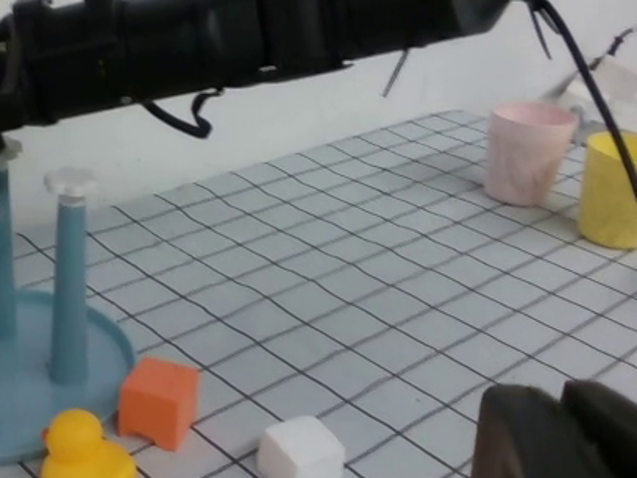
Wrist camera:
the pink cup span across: 7.4 centimetres
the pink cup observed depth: 96.0 centimetres
